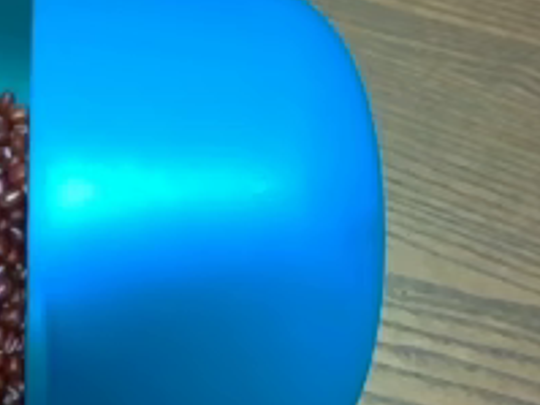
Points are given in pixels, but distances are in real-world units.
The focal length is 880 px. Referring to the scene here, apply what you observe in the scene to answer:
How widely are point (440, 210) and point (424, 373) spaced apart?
0.063 metres

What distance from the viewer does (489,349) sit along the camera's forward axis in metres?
0.351

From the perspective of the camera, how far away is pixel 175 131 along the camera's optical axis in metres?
0.086

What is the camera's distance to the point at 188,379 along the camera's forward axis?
0.088 m

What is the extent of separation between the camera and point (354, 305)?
9.3 cm

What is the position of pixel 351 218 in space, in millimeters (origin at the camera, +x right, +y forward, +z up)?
(8, 92, -2)

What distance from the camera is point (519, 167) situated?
1.229 ft

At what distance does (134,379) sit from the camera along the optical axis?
0.085 meters

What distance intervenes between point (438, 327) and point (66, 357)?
280 mm

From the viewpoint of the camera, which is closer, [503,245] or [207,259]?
[207,259]

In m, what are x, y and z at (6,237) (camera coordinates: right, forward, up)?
(-0.081, 0.264, -0.011)

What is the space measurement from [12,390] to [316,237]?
0.638 ft

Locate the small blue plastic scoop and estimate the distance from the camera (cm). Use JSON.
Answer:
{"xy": [204, 245], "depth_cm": 8.5}

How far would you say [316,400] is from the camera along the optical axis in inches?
3.74

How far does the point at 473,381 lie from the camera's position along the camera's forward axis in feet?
1.133
